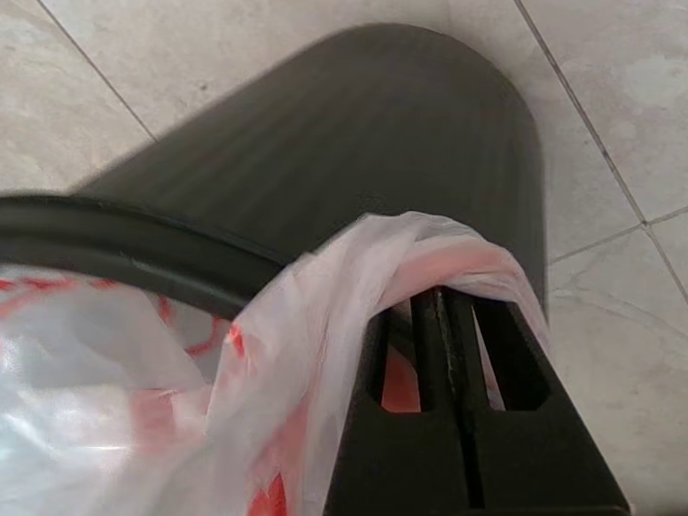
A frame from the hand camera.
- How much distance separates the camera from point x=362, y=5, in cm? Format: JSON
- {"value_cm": 36.2}
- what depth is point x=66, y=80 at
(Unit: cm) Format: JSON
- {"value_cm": 49.3}
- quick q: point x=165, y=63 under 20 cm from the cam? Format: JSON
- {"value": false}
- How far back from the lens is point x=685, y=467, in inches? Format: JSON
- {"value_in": 18.1}
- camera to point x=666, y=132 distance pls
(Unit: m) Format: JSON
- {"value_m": 0.331}
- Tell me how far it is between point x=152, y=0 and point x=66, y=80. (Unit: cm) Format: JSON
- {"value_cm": 12.1}
